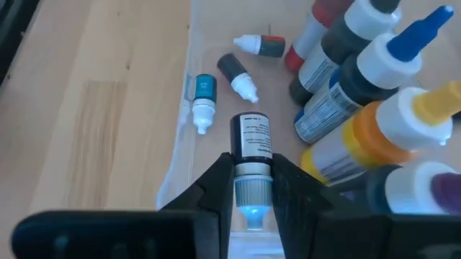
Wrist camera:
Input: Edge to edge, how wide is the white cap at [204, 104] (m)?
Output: 0.015 m
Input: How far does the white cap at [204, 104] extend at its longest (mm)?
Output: 27 mm
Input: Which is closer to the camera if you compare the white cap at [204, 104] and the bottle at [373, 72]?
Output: The bottle
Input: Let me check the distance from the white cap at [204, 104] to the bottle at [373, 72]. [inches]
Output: 4.4 in
